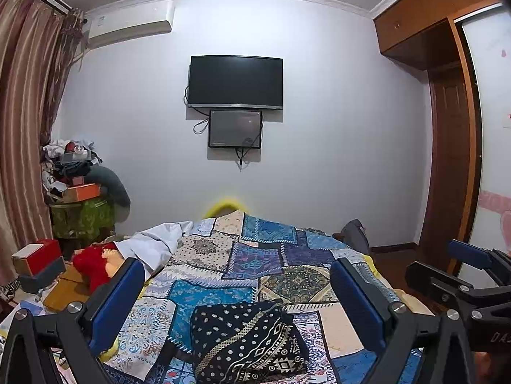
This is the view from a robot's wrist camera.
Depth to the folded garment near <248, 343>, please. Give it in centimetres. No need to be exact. 37 centimetres
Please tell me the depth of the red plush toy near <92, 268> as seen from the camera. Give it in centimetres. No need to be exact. 59 centimetres
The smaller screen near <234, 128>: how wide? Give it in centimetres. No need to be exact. 40 centimetres
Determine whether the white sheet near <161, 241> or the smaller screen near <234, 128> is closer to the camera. The white sheet
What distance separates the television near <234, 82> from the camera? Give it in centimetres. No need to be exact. 160 centimetres
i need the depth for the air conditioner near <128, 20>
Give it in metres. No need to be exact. 1.37 metres
